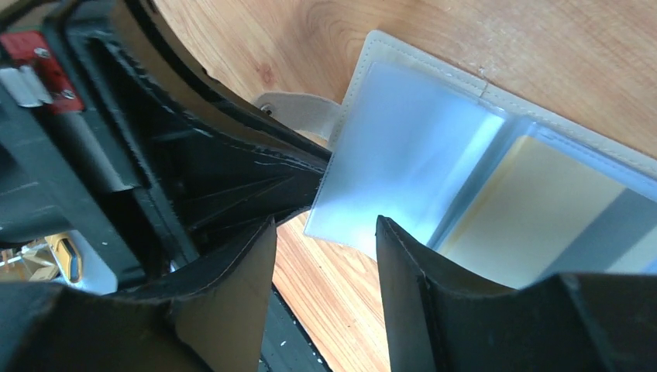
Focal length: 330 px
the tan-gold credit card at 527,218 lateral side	right
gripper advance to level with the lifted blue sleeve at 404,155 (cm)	2.1
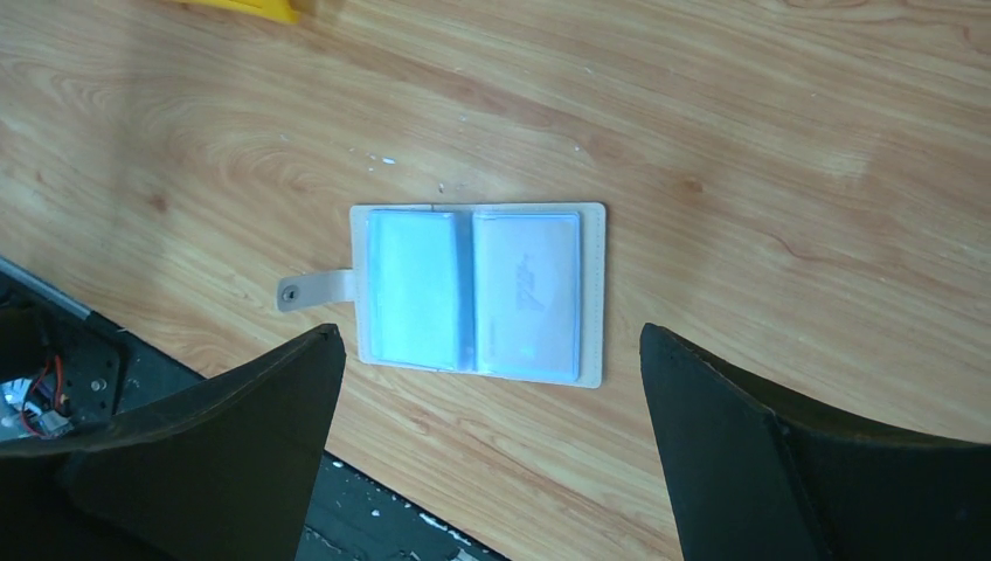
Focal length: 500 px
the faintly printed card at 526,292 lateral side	right
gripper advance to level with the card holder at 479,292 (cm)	10.1
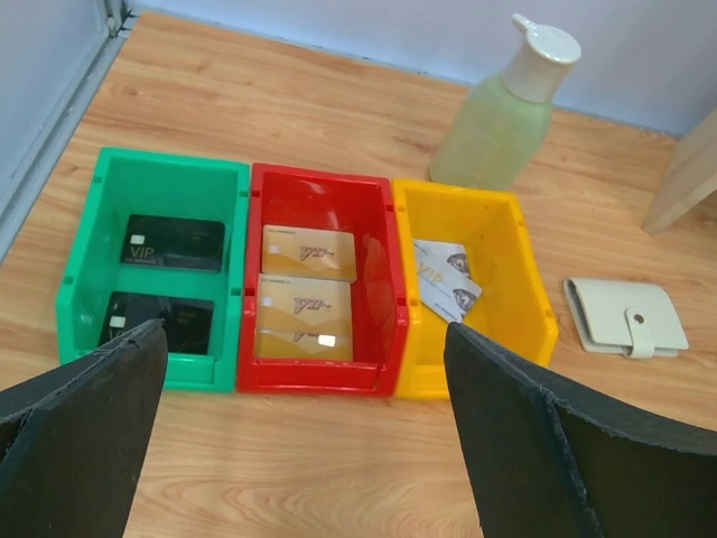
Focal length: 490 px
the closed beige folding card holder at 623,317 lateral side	right
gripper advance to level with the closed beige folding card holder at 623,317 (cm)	17.8
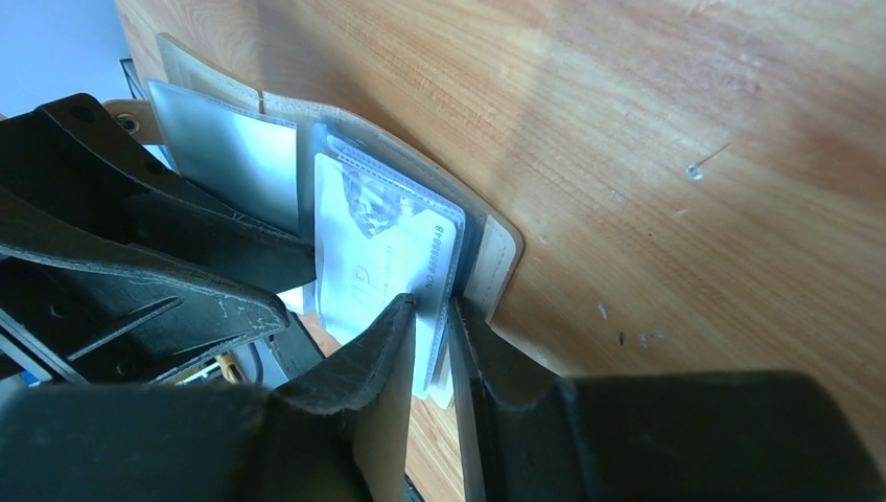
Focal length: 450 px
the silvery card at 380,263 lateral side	left
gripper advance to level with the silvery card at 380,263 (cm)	1.1
